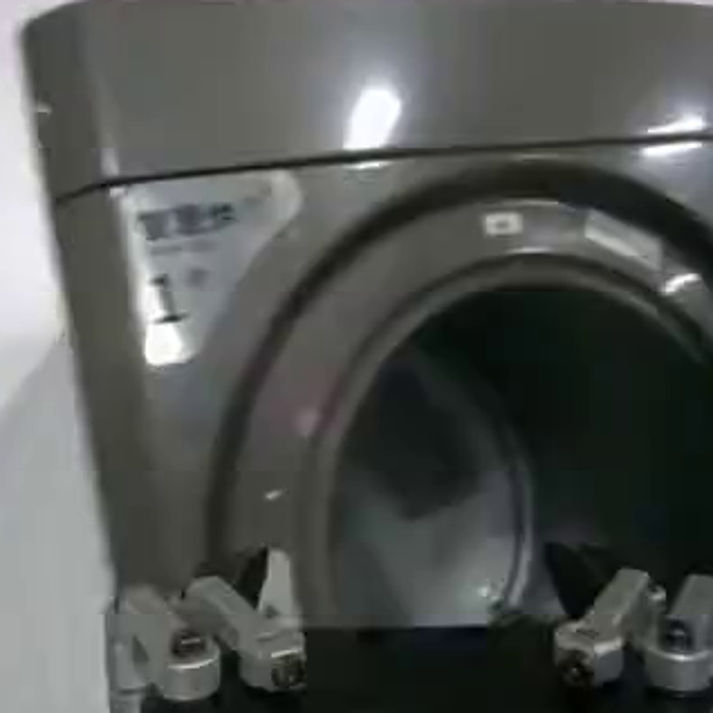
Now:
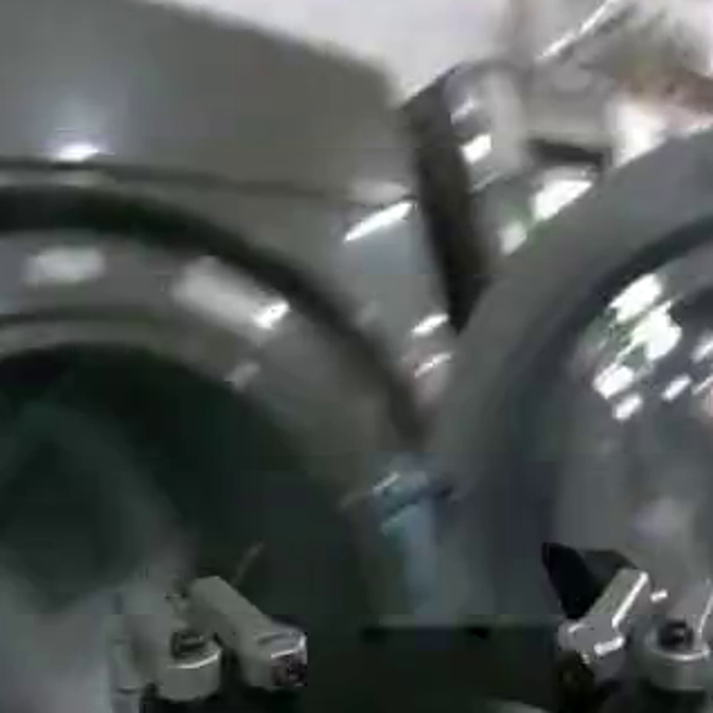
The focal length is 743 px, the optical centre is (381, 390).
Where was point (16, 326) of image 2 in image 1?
[471, 273]
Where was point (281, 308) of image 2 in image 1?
[658, 246]
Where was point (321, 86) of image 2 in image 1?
[667, 43]
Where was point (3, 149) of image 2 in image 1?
[449, 145]
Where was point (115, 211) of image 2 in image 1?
[530, 182]
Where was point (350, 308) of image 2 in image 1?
out of view
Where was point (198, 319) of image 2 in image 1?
[595, 262]
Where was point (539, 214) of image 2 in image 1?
out of view
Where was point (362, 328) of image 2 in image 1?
out of view
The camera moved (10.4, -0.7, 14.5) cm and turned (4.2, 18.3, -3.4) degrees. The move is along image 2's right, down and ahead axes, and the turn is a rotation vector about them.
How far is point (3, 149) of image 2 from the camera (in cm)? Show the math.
Same point in image 1: (449, 145)
Lens distortion: small
Corrected for the turn = (449, 145) rotated by (-4.2, -18.3, 3.4) degrees = (223, 198)
Disparity in x = 223 − 3 = 220 px
Pixels from centre = 223 − 381 = -158 px
Depth = (focal length × move right − pixels from centre × move ahead) ÷ disparity = (743 × 10.4 − (-158) × 14.5) ÷ 220 = (7727.2 − (-2291)) ÷ 220 = 10018.2 ÷ 220 = 45.5 cm
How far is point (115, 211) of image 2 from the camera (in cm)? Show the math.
Same point in image 1: (530, 182)
Lens distortion: small
Corrected for the turn = (530, 182) rotated by (-4.2, -18.3, 3.4) degrees = (300, 244)
Disparity in x = 300 − 115 = 185 px
Pixels from centre = 300 − 381 = -81 px
Depth = (focal length × move right − pixels from centre × move ahead) ÷ disparity = (743 × 10.4 − (-81) × 14.5) ÷ 185 = (7727.2 − (-1174.5)) ÷ 185 = 8901.7 ÷ 185 = 48.1 cm
